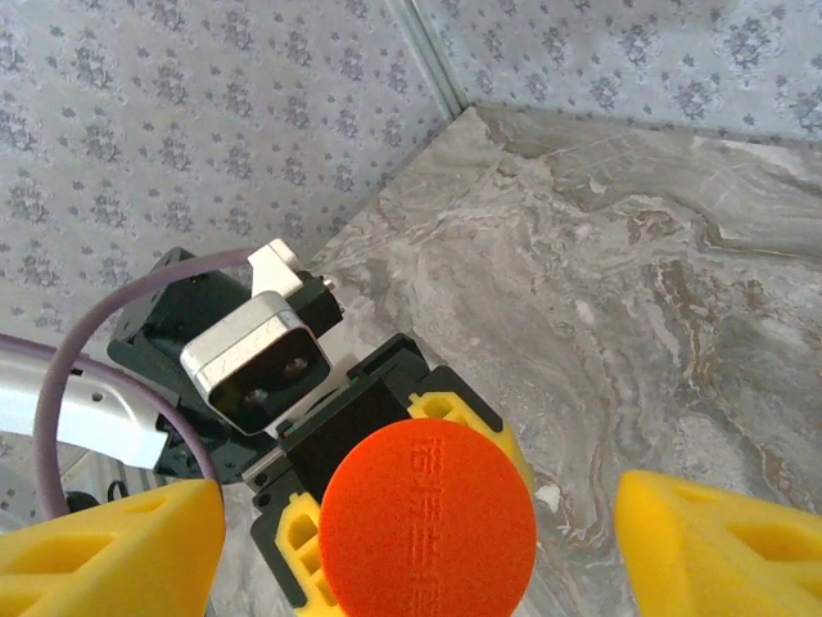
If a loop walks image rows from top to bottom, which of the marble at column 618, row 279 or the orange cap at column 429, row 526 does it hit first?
The marble
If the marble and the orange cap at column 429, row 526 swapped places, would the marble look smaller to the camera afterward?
No
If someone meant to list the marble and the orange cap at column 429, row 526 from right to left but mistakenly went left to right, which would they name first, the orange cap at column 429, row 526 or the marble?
The orange cap
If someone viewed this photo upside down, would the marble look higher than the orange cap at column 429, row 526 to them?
No
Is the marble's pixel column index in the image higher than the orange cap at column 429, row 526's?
Yes
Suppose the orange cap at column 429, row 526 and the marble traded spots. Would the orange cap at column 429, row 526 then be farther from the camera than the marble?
Yes
